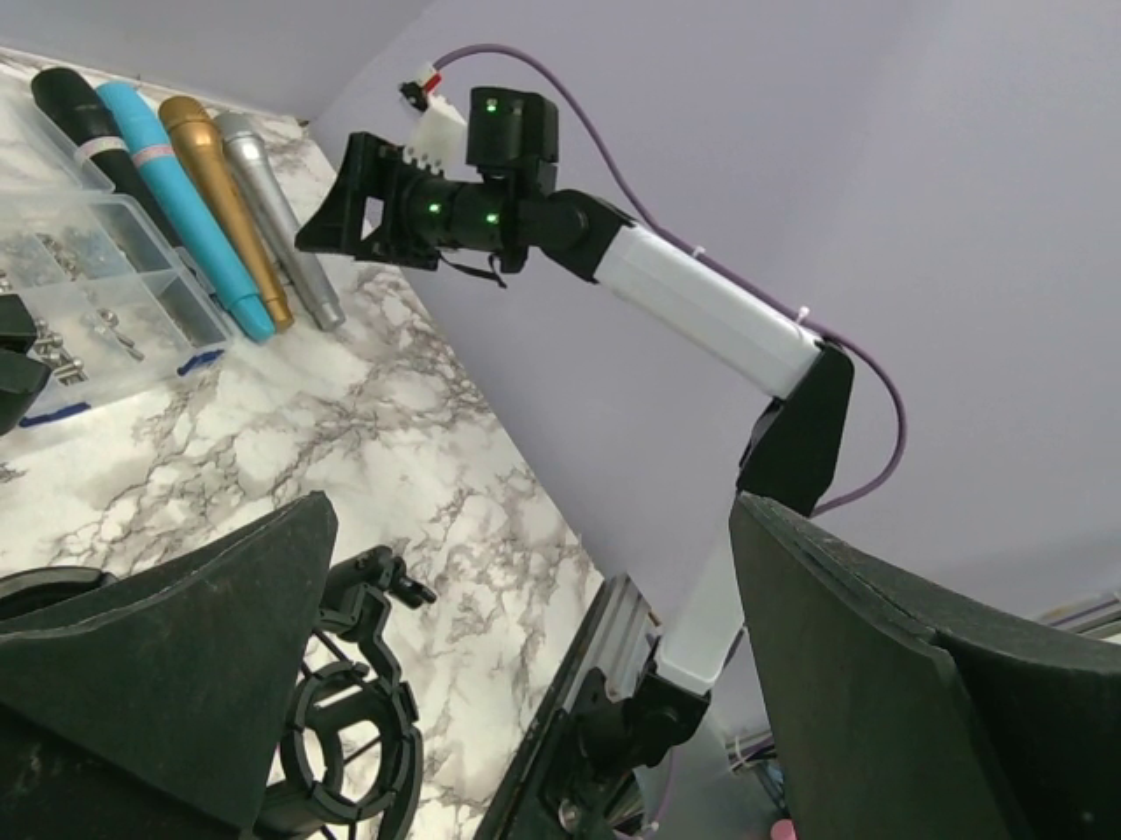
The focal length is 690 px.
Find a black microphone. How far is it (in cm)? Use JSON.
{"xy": [63, 95], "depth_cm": 50.8}
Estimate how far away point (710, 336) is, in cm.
52.1
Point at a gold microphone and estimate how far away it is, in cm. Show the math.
Location: (197, 139)
Edge pixels: (177, 97), (283, 329)
Apparent span = sqrt((283 - 177)^2 + (329 - 97)^2) = 255 px
Actual span ≈ 23.8 cm
Depth = focal length * actual span / apparent span = 690 * 23.8 / 255 = 64.4 cm
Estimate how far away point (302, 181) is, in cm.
80.5
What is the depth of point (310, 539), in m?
0.134
